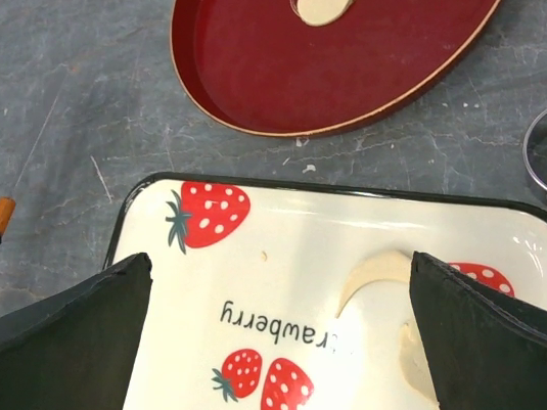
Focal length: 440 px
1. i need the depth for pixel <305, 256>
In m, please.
0.318m.
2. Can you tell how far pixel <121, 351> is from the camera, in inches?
4.8in.
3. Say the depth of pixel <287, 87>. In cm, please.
36.9cm.
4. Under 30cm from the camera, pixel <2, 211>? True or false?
False.
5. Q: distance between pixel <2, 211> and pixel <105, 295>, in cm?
35.6cm.
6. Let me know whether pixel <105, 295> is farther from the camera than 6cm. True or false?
True.
